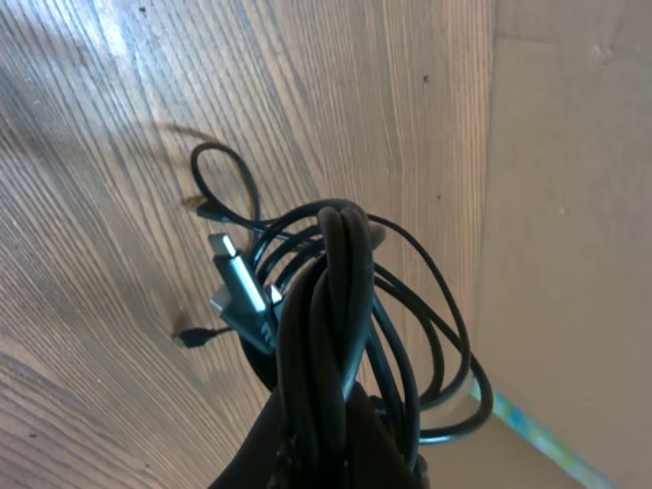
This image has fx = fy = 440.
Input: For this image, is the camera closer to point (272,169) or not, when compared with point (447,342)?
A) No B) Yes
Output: B
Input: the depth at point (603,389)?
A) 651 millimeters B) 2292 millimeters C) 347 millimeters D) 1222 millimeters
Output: A
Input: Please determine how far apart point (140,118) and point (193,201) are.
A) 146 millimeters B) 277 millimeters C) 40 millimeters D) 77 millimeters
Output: D
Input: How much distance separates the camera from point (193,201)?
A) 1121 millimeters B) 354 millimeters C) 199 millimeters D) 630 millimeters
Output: B
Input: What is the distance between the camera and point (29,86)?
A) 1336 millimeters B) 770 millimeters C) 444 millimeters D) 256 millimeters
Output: D
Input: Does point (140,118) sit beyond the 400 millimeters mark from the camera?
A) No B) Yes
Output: A
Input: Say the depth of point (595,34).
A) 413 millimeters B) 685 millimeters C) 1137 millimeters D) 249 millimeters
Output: A
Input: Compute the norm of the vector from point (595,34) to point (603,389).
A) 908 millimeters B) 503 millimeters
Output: B
